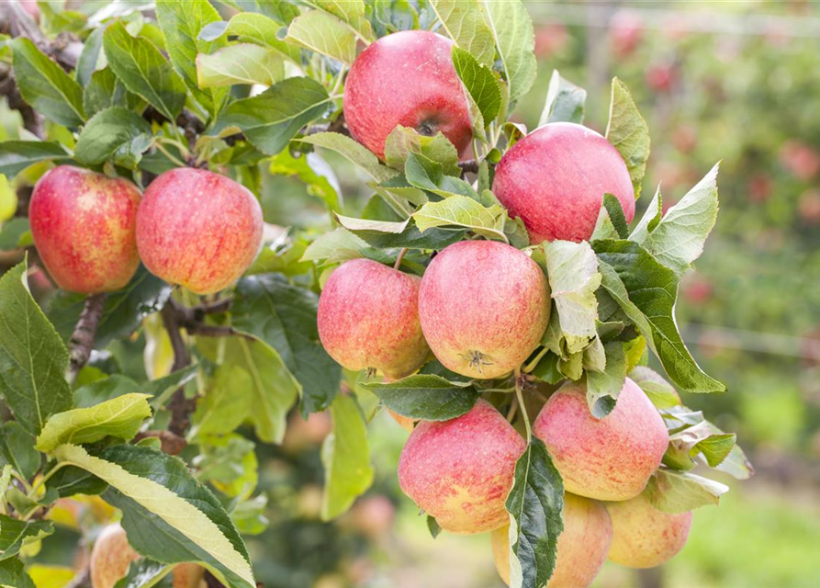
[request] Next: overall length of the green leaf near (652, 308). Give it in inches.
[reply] 3.4 in.
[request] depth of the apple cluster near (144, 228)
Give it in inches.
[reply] 31.0 in.
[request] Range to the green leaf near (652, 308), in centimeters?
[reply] 64.9 cm.
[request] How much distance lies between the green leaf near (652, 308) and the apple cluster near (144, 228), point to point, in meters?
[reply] 0.308 m.
